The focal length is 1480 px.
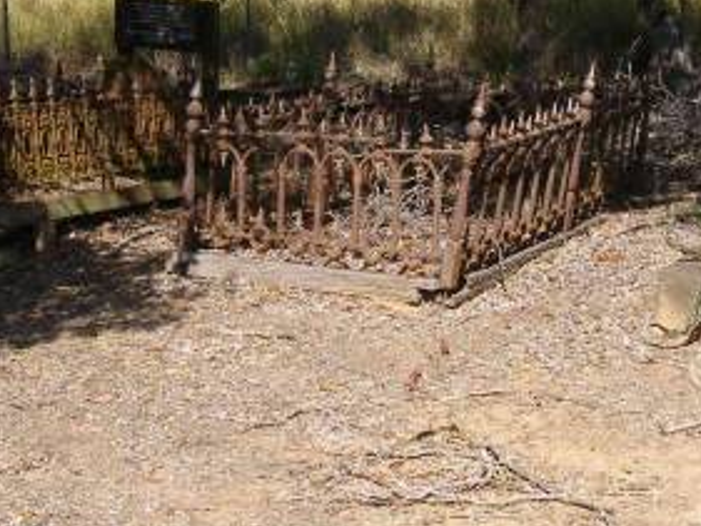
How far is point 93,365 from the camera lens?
6.65 m

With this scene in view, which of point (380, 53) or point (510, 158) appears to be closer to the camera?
point (510, 158)

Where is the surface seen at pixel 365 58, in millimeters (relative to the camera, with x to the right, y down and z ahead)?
(182, -2489, 17872)

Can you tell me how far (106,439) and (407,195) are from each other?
3562 millimetres

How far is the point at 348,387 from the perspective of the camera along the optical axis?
6.27 m

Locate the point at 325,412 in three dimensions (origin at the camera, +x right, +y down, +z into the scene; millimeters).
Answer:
(-100, 601, 5979)

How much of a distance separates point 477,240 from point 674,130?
396cm

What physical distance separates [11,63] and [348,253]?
1182 centimetres

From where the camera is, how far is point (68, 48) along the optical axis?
20.1 m

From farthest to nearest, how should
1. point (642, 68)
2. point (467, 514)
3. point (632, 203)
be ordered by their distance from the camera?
point (642, 68)
point (632, 203)
point (467, 514)

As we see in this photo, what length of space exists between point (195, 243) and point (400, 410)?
8.39 feet

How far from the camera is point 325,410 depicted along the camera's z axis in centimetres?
601

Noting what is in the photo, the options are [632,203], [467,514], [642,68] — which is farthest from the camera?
[642,68]

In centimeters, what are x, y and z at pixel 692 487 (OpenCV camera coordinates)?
(116, 76, 505)

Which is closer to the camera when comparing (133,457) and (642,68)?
(133,457)

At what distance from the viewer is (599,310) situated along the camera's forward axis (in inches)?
280

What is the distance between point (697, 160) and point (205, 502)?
6547mm

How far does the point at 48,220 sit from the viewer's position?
8.87 m

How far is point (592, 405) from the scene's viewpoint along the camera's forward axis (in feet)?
19.5

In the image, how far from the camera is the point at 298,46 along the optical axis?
18.7 m

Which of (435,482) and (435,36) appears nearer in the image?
(435,482)

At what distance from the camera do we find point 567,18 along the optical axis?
17.0 meters

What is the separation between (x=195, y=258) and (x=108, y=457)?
2654mm
